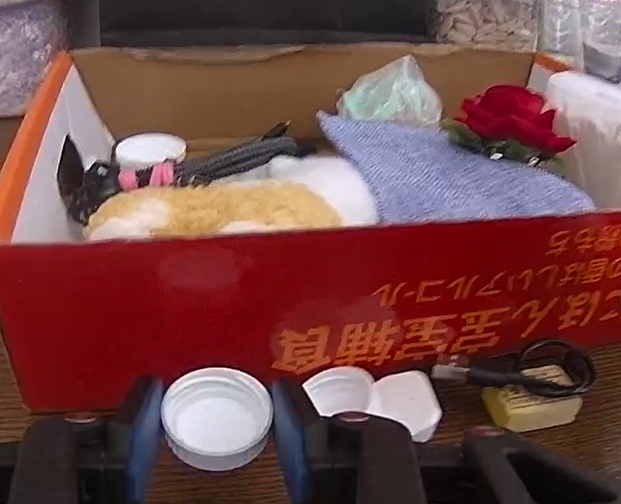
Estimate the camera's range to the surface at (x=526, y=274).
Answer: about 8.2 inches
Relative to the camera, is the surface at (x=119, y=105) farther off than the surface at (x=78, y=288)? Answer yes or no.
Answer: yes
Give me the range from the camera to the surface at (x=243, y=50).
Answer: about 14.5 inches
Please tell me the depth of the surface at (x=12, y=403) as seen from the camera.
Answer: about 7.9 inches
